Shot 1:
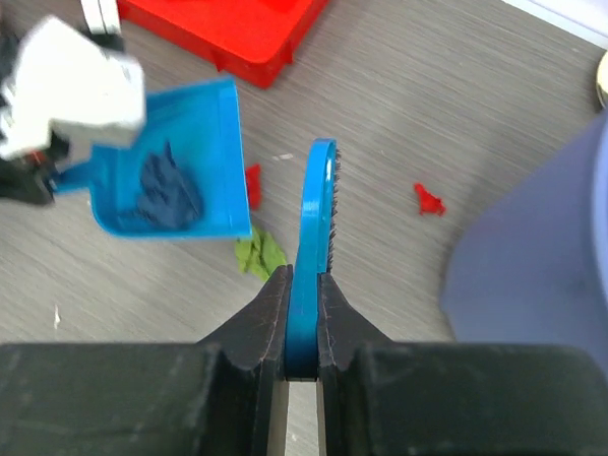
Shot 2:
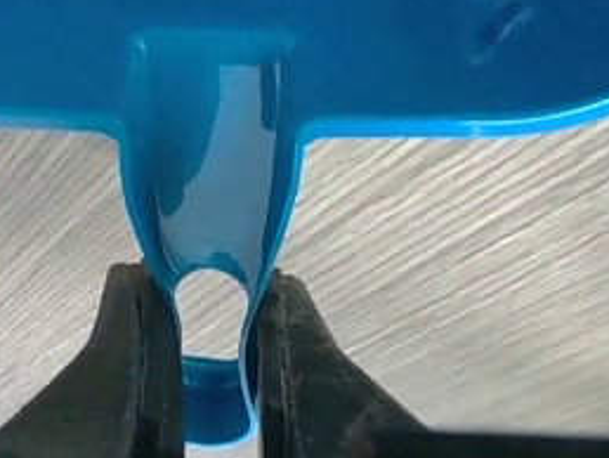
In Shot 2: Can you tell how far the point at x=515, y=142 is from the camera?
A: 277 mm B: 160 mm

B

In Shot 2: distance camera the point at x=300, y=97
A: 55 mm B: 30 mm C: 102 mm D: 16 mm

C

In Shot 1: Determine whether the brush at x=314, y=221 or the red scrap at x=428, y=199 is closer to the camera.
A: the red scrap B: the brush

B

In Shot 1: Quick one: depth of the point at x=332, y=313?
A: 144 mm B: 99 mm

B

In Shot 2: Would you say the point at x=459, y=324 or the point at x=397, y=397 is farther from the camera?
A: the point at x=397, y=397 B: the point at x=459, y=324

A

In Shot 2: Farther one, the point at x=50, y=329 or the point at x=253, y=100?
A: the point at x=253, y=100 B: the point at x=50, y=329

B

